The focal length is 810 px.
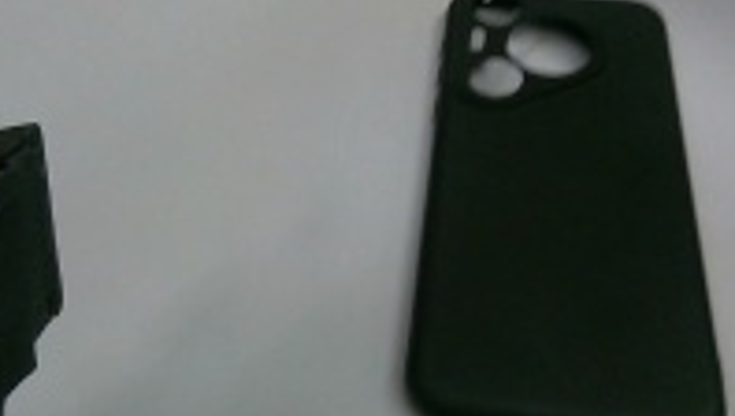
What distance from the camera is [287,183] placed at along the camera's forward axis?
0.819 feet

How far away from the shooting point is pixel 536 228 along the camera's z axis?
0.226 meters

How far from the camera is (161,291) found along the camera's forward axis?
228mm

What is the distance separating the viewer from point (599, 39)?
0.880 feet

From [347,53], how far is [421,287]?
0.340 ft

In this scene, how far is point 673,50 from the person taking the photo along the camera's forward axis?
11.09 inches

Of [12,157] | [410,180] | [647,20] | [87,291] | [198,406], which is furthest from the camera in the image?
[647,20]

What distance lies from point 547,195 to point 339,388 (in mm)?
80

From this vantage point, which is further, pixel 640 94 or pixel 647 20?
pixel 647 20

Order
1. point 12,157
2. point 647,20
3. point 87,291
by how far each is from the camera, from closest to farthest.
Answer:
point 12,157 → point 87,291 → point 647,20

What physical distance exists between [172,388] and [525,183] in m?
0.112

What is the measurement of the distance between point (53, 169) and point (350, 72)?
10.2 centimetres

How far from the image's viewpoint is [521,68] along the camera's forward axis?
0.854ft

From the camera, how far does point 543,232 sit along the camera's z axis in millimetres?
225

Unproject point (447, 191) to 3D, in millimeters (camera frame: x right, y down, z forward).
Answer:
(23, -5, 234)

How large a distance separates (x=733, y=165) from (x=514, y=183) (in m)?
0.074

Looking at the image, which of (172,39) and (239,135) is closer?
(239,135)

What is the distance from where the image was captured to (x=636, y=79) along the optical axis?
0.851ft

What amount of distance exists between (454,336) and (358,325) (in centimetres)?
2.8

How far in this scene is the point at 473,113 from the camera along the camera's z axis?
0.824 feet

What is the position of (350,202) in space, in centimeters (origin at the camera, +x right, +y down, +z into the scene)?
(-0.5, -0.2, 24.5)

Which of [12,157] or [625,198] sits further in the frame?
[625,198]

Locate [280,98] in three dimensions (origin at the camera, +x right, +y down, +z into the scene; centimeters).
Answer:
(-2.9, -3.7, 27.1)
